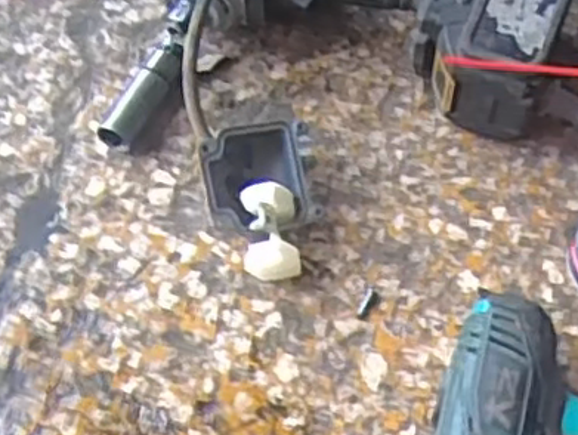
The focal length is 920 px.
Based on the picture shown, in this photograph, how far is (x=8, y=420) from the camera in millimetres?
488

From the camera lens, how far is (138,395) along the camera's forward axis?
0.493 m

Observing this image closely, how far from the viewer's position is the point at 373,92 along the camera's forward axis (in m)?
0.581

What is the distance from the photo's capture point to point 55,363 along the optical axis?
501mm

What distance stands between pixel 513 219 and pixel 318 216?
11.6 cm

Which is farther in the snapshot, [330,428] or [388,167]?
[388,167]

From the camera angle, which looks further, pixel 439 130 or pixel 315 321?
pixel 439 130

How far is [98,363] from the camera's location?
50.1cm

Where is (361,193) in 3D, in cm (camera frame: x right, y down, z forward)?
(4.4, -1.5, 54.9)

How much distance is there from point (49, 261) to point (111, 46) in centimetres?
15.6

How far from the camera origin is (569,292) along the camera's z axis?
1.686ft

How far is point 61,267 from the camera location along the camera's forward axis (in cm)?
52.9

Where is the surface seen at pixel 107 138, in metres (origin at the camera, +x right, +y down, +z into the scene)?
(-0.111, -0.048, 0.559)

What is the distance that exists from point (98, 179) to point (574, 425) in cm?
30.4

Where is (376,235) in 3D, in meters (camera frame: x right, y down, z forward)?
(0.051, 0.011, 0.534)

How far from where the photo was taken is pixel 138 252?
53.4 cm

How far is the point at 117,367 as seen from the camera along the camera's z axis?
50.0 centimetres

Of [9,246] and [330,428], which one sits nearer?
[330,428]

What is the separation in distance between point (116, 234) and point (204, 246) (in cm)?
5.3

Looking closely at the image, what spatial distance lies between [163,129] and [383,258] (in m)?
0.159

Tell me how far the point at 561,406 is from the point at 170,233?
0.237 metres
